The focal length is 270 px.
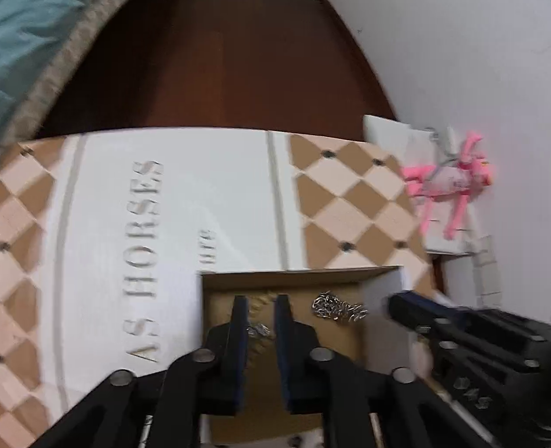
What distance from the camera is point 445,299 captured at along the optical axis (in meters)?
0.662

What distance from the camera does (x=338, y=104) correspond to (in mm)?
1077

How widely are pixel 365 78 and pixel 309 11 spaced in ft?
2.557

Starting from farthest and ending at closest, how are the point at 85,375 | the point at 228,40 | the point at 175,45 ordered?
the point at 228,40
the point at 175,45
the point at 85,375

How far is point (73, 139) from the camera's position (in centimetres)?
24.0

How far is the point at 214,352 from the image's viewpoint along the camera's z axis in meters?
0.076

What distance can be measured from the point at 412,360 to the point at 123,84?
1.124 metres

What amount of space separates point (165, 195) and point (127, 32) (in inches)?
49.82

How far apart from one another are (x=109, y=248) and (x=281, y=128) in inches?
32.33

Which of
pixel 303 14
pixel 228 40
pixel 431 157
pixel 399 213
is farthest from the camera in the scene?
pixel 303 14

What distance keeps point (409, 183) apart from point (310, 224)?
0.571 metres

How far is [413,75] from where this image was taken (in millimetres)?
892

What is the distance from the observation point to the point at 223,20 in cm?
111.5

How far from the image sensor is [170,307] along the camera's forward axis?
8.60 inches

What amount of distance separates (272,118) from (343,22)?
1.105 metres

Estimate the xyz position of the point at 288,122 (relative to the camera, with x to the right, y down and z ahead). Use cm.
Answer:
(5.0, -37.5, 95.0)

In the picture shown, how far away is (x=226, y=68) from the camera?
96.9 cm

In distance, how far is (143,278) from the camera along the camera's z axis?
219 mm

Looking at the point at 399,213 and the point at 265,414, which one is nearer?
the point at 265,414

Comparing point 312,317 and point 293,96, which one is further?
point 293,96

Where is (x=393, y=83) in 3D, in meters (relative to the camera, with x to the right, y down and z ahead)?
(0.546, -0.639, 1.033)

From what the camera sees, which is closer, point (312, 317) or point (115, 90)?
point (312, 317)

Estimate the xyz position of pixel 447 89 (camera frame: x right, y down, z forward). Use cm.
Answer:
(62.3, -48.3, 73.6)
